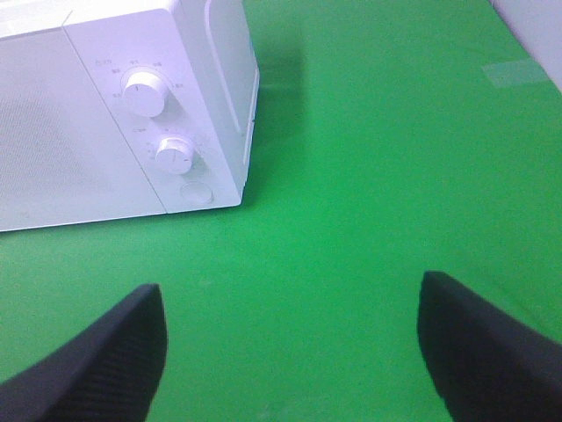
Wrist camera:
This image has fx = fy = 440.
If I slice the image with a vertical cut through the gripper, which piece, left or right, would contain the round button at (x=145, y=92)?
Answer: Left
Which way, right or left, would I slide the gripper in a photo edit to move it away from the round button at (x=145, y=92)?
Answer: Right
